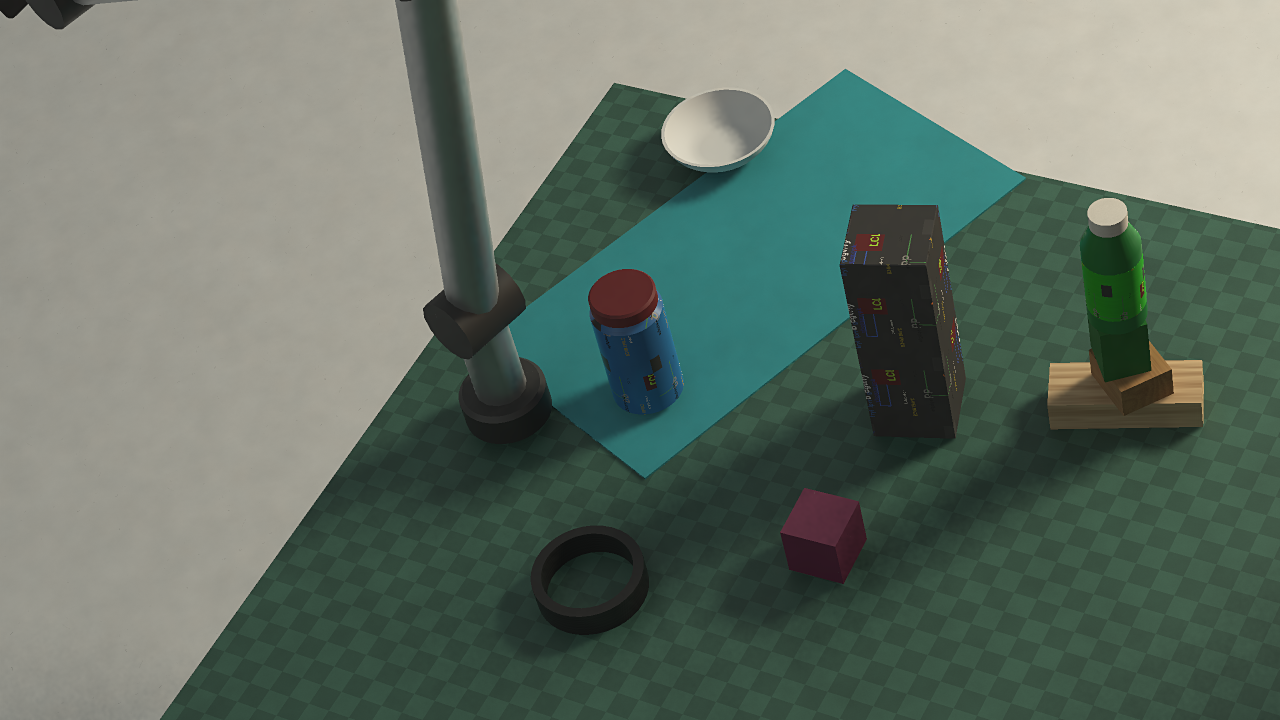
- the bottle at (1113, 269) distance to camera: 2.20 m.
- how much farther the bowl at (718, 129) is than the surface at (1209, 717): 0.53 m.
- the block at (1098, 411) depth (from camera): 2.33 m.
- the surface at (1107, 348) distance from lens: 2.27 m.
